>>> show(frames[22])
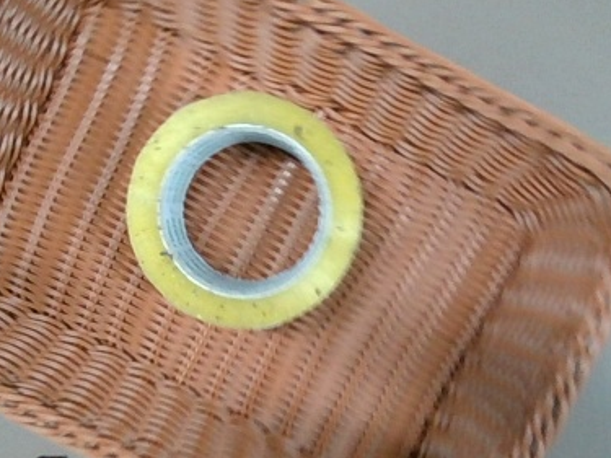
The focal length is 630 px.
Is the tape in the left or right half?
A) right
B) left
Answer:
B
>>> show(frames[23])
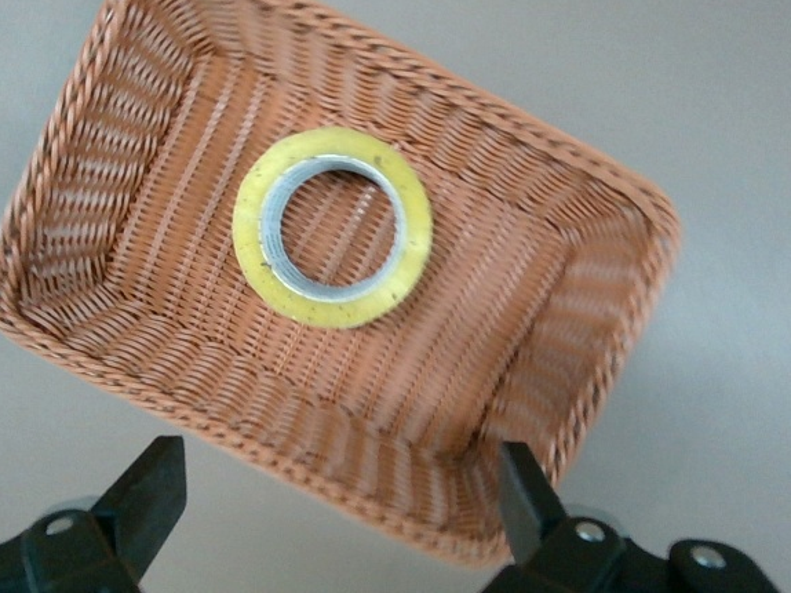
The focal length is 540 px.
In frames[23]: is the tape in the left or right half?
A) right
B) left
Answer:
B
